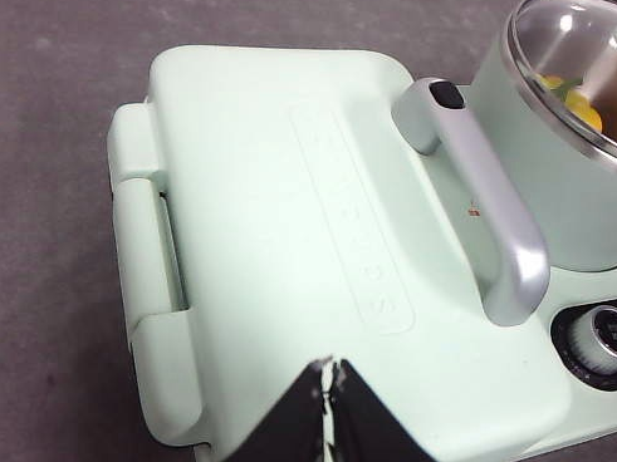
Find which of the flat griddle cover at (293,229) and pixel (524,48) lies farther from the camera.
That would be pixel (524,48).
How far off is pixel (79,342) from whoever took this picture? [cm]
Looks like 31.0 centimetres.
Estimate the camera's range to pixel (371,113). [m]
Pixel (371,113) sits about 0.336 metres away.
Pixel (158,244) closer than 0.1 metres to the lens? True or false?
False
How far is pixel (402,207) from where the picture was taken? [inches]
Around 11.7 inches.
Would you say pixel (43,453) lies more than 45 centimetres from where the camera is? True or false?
False
